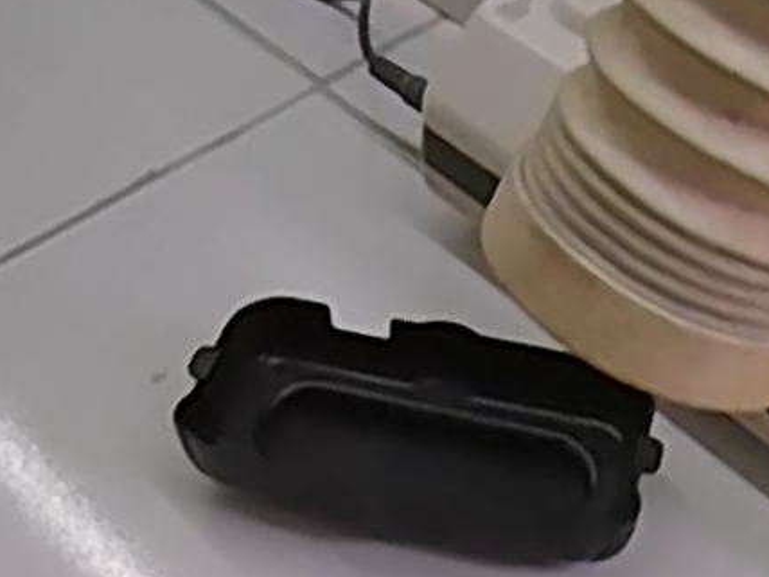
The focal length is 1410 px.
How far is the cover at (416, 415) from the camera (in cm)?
34.8
